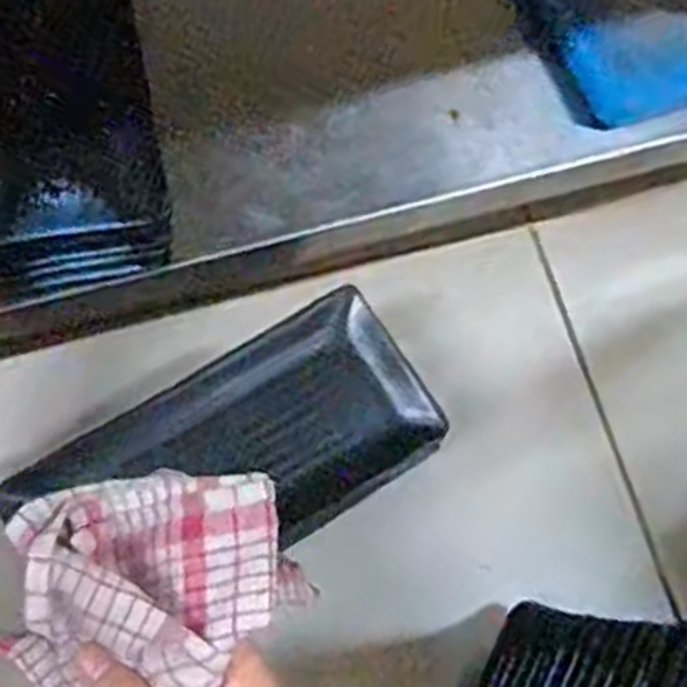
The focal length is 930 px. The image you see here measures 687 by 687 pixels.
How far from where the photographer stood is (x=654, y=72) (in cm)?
66.4

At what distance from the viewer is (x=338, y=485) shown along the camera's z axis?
565 mm

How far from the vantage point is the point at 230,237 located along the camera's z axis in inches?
23.69

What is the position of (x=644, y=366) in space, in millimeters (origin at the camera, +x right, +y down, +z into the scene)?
(230, 19, 755)

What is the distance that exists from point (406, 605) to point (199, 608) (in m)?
0.34

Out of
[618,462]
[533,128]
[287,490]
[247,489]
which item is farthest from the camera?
[618,462]

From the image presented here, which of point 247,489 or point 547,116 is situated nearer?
point 247,489

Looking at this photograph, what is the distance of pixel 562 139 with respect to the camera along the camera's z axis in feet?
2.13

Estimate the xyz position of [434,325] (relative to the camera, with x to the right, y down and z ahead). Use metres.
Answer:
(0.067, -0.013, 0.721)

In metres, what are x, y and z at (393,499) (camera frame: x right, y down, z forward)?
(0.036, 0.116, 0.698)

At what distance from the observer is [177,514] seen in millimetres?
385

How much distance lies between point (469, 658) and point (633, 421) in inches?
8.96

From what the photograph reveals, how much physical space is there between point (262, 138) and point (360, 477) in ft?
0.76

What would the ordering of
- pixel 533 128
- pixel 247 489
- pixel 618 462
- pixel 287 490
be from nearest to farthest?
pixel 247 489, pixel 287 490, pixel 533 128, pixel 618 462

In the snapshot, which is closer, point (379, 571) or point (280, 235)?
point (280, 235)

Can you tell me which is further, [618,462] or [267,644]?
[618,462]

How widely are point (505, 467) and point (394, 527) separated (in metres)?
0.10

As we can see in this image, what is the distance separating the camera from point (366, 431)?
1.861 ft

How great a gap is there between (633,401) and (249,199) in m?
0.35

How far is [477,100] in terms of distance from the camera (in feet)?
2.15

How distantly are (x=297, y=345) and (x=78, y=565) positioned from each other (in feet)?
0.80

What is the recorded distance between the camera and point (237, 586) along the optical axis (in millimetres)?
363

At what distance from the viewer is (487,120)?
0.65 meters
